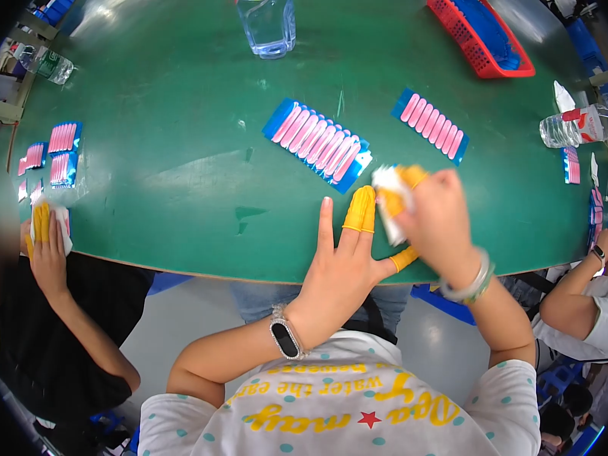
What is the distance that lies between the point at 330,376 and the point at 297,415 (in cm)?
6.9

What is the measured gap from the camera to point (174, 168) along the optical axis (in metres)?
0.264

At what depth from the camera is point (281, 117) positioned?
25.5 centimetres

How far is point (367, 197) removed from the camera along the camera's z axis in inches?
9.75

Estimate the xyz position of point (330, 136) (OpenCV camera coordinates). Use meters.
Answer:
(0.030, -0.103, 0.248)

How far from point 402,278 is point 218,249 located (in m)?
0.232

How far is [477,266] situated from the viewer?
202 mm

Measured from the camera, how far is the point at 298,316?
229 millimetres

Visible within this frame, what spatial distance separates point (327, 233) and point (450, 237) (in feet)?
0.420

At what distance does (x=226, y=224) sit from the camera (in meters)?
0.270

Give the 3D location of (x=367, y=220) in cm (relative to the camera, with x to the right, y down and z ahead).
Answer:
(6.8, -0.8, 24.6)

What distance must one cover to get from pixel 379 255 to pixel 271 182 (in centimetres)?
15.4

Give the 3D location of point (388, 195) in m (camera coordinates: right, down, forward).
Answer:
(0.093, -0.036, 0.243)

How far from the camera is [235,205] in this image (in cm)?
26.8

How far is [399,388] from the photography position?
0.627 ft

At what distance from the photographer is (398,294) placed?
1.494 ft

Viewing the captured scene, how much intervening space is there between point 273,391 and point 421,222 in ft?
0.773

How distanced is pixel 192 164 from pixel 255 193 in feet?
0.308
